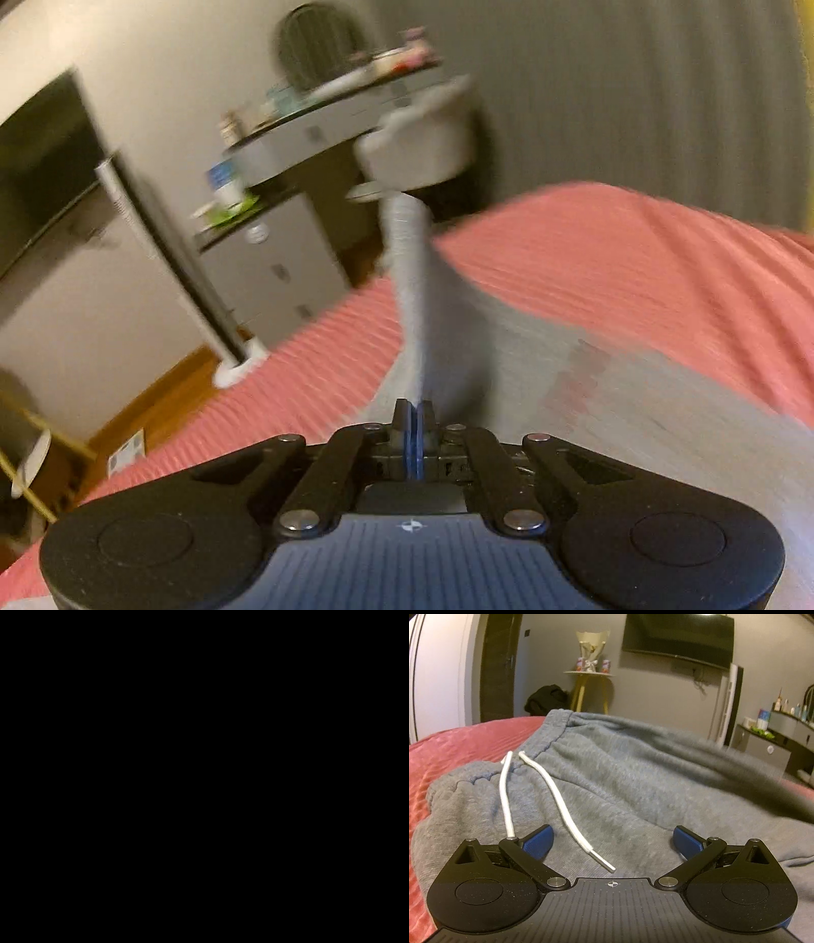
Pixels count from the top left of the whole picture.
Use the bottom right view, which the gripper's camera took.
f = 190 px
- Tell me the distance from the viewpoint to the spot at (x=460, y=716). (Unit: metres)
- 1.082 m
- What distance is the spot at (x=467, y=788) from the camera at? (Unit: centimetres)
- 14.8 cm
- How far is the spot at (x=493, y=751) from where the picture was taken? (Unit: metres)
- 0.311 m
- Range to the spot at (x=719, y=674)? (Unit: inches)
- 53.4 in
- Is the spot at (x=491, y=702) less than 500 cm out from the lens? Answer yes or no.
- Yes
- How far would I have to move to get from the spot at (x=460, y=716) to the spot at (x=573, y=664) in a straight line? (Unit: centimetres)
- 135.2 cm
